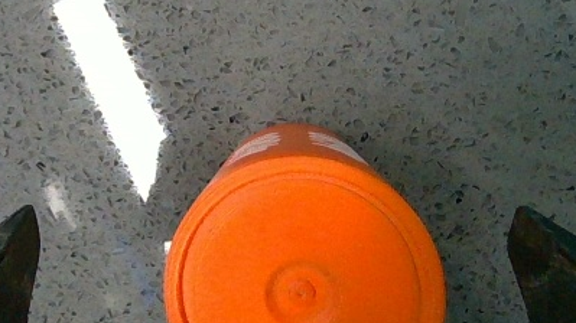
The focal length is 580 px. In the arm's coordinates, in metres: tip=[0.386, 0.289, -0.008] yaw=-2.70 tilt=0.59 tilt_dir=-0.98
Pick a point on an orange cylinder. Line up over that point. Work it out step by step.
Orange cylinder: pixel (305, 277)
Spot straight below the gripper: (259, 222)
Error right in the picture ≈ 0.006 m
Error up in the picture ≈ -0.007 m
Picture right, in the arm's axes = (cos(yaw), sin(yaw)) = (cos(-2.70), sin(-2.70)) = (-0.904, -0.427)
Picture up, in the arm's axes = (-sin(yaw), cos(yaw)) = (0.427, -0.904)
Move = error right × picture right + error up × picture up = 0.006 × (-0.904, -0.427) + (-0.007) × (0.427, -0.904) = (-0.008, 0.004) m
New position = tip + move = (0.386, 0.289) + (-0.008, 0.004) = (0.378, 0.293) m
Distance to move = √((-0.008)² + 0.004²) = 0.009 m
Already lined up (within 0.02 m)? 0.009 < 0.02, so yes
